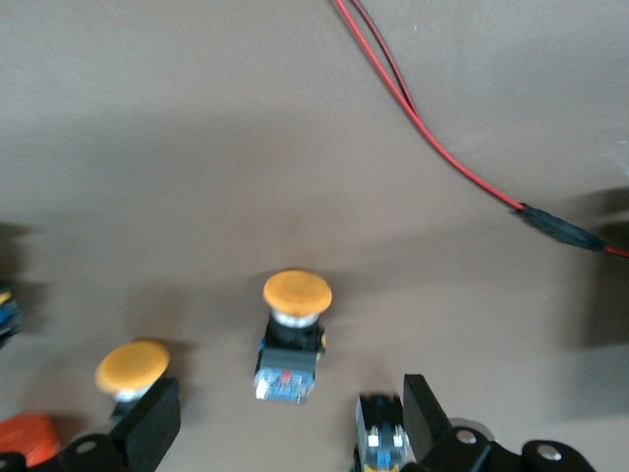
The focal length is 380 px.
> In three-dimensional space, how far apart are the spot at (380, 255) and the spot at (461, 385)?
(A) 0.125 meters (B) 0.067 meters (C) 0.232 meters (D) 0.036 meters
(A)
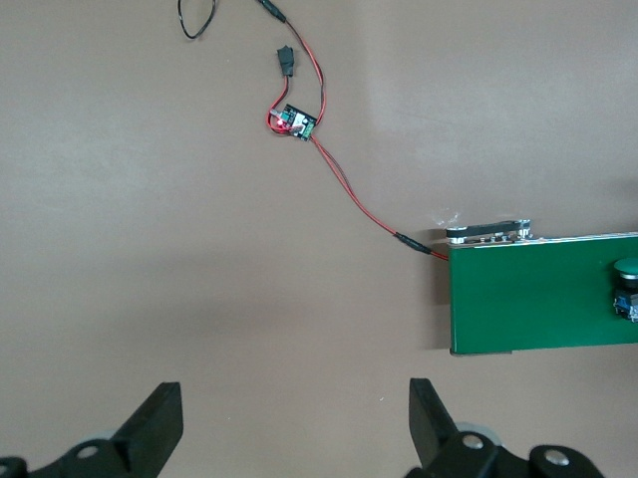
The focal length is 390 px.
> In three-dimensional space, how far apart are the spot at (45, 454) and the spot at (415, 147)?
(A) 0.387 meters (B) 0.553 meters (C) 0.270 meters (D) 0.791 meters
(D)
